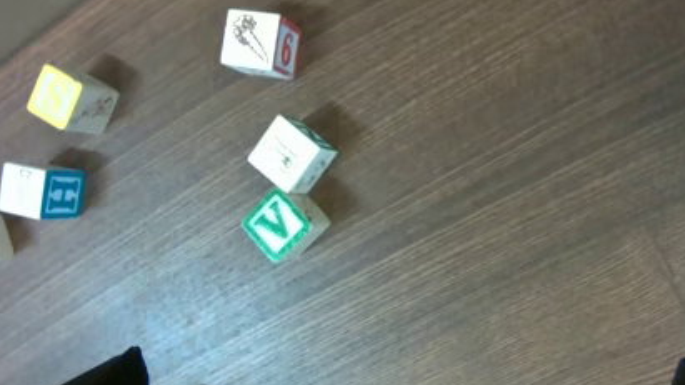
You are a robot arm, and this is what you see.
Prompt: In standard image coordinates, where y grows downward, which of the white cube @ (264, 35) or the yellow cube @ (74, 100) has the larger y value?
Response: the yellow cube

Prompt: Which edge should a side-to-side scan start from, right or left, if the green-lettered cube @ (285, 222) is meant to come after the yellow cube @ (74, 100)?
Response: left

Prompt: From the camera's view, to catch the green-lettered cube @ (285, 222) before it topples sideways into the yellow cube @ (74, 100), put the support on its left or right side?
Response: left

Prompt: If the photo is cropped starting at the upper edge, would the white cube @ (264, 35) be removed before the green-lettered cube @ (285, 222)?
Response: yes

